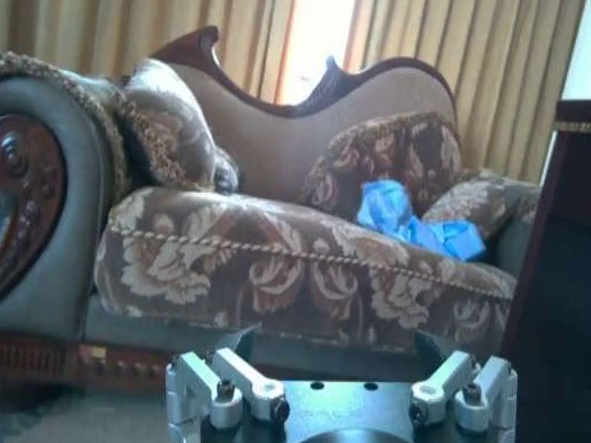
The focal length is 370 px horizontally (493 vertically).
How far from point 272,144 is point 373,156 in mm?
480

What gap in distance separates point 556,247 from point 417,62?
157.3cm

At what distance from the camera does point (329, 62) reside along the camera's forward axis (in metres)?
1.902

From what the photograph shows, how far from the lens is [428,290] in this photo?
1025 mm

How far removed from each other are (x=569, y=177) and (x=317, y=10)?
196.9 cm

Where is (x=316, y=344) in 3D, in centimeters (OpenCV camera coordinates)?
(5.9, 25.6, 102.1)

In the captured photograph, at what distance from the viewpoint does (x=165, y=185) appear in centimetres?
96.3

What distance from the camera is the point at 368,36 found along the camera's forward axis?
2.467 m

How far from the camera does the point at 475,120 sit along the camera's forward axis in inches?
113.68

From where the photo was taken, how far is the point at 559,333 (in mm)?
653

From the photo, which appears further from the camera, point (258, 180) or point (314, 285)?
point (258, 180)

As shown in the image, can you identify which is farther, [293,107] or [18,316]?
[293,107]

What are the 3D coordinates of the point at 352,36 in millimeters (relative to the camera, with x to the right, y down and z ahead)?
(383, -930, 2437)

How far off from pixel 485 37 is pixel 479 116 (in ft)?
1.490

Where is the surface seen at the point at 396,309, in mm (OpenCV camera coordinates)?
(278, 181, 997)

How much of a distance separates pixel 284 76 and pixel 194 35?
0.738 m

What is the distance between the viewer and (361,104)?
191.6 cm

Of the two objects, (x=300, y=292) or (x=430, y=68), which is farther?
(x=430, y=68)

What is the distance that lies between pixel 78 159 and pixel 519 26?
3085 mm

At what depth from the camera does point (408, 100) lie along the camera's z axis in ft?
6.448

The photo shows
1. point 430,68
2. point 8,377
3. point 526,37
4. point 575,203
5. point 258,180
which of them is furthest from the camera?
point 526,37

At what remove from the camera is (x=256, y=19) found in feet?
7.608

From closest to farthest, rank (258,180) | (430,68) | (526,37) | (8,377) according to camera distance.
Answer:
(8,377), (258,180), (430,68), (526,37)
